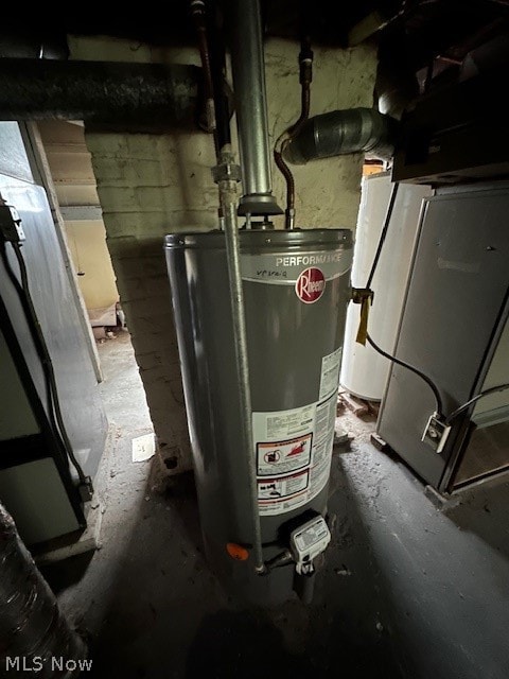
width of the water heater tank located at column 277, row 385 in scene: 45 cm
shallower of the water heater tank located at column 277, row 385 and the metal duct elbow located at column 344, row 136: The water heater tank
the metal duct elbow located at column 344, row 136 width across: 16 cm
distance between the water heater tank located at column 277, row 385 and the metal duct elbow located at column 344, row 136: 98 cm
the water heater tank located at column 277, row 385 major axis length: 108 cm
